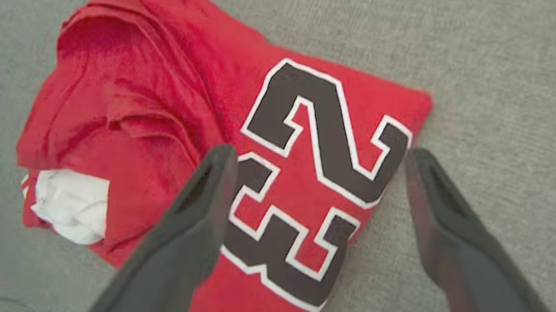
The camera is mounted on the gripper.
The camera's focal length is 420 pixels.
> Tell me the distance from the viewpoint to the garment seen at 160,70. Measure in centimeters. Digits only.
22.0
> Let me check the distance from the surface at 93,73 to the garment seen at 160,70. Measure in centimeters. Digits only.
6.1
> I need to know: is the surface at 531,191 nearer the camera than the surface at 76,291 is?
yes
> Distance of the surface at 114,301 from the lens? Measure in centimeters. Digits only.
6.9
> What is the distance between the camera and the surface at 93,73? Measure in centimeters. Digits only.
25.6
